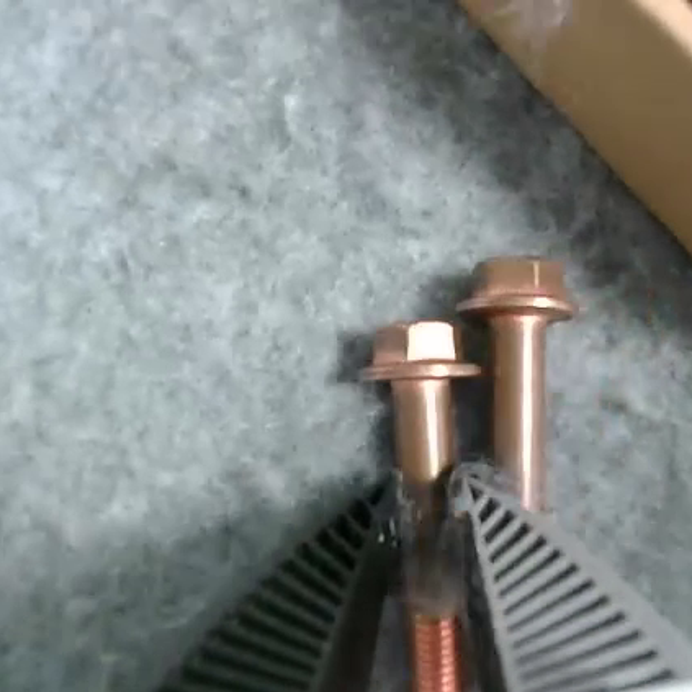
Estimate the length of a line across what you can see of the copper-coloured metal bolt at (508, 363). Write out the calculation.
True span ≈ 3.2 cm
Edge pixels: (494, 454), (525, 257)
Span in pixels = √((525 - 494)² + (454 - 257)²) = 199 px
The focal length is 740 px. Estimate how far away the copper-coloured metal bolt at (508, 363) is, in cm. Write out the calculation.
Depth = focal length · true span / span in pixels = 740 · 3.2 / 199 = 11.9 cm
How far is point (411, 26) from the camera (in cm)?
13.0
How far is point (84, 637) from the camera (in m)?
0.123
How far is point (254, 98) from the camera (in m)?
0.129
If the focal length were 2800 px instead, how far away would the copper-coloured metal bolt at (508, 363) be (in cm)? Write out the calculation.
Depth = focal length · true span / span in pixels = 2800 · 3.2 / 199 = 45.0 cm
